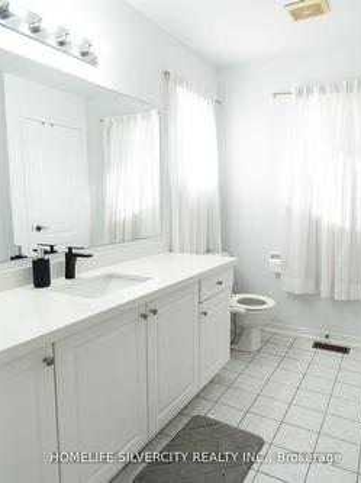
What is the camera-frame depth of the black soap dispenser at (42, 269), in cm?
167.1
